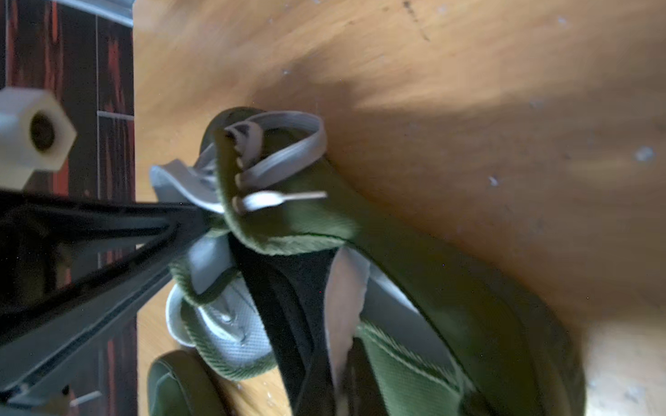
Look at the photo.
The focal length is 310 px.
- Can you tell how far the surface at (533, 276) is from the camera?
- 12.3 cm
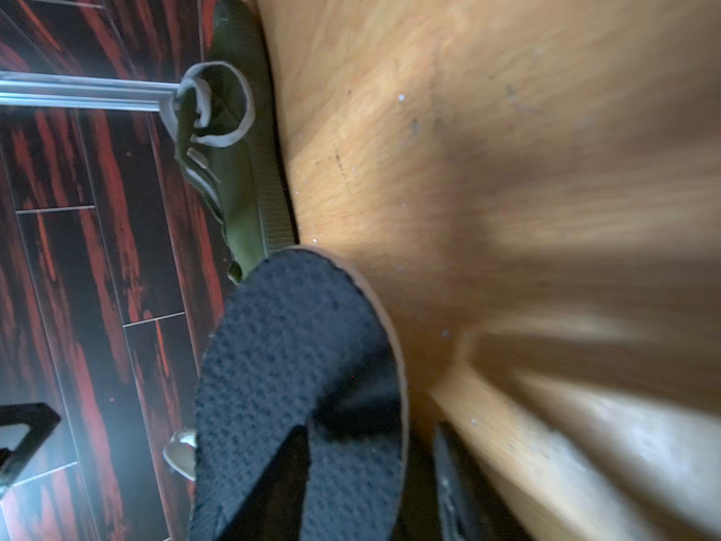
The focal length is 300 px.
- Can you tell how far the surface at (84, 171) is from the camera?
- 60.0 cm
